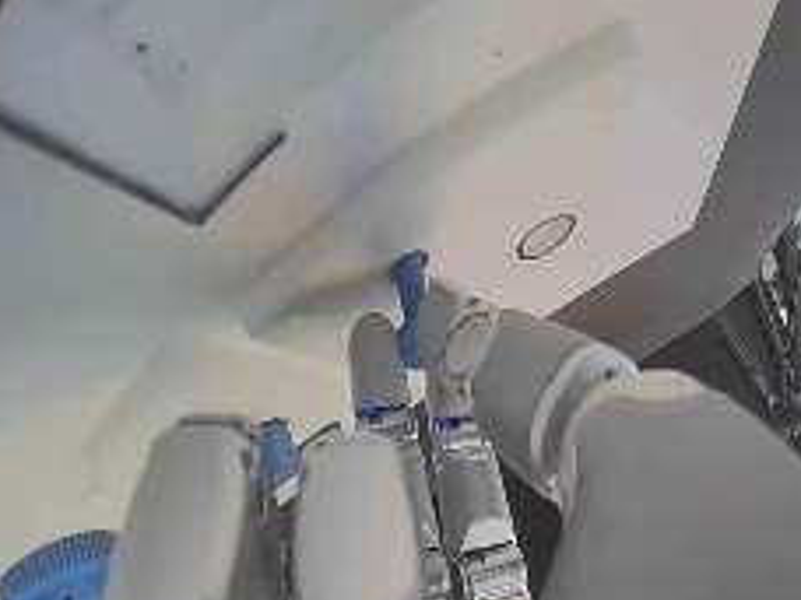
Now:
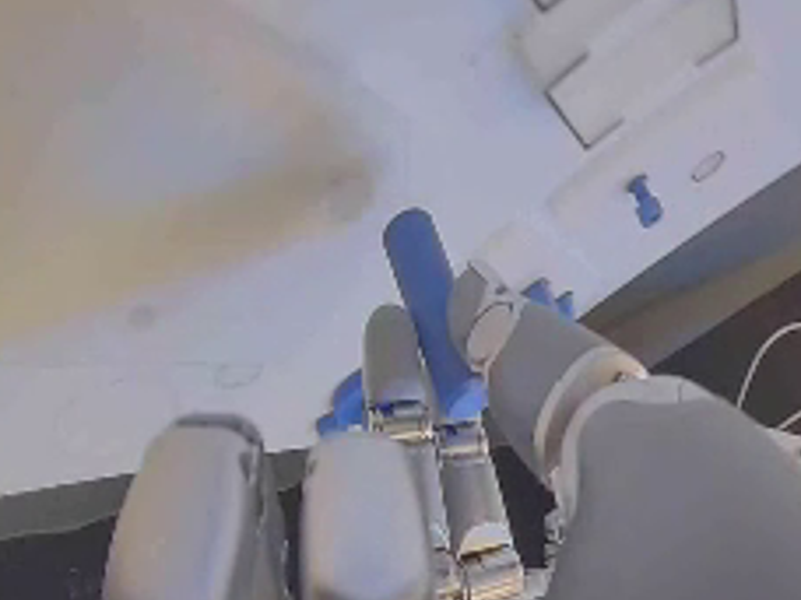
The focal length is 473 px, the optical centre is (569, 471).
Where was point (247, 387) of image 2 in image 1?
out of view
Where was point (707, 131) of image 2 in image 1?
[548, 178]
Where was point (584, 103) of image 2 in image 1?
[136, 110]
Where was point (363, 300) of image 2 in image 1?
out of view
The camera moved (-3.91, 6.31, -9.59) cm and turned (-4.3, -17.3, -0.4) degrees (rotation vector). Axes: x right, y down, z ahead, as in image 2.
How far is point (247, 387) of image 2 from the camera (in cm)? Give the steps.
In image 1: out of view, so can't triangulate
Estimated depth ≈ 20.4 cm
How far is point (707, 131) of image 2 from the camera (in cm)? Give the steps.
In image 1: (548, 178)
Lens distortion: too large to triangulate
Estimated depth ≈ 21.0 cm
